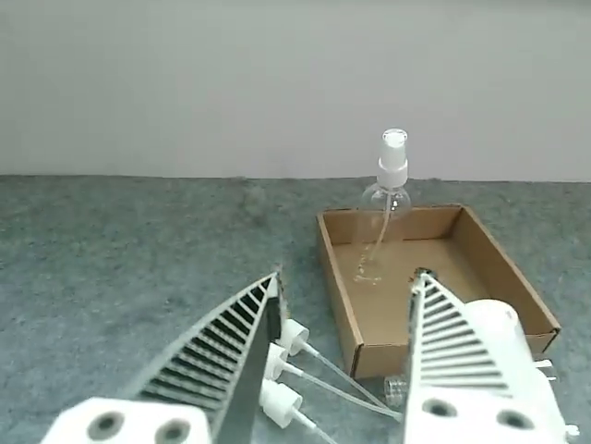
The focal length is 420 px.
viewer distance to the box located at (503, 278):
357 millimeters
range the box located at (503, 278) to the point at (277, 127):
277 millimeters
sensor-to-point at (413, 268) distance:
396 millimeters
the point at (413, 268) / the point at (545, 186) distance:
254 millimeters
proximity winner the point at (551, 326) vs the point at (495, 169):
the point at (551, 326)
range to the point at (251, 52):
418 millimeters
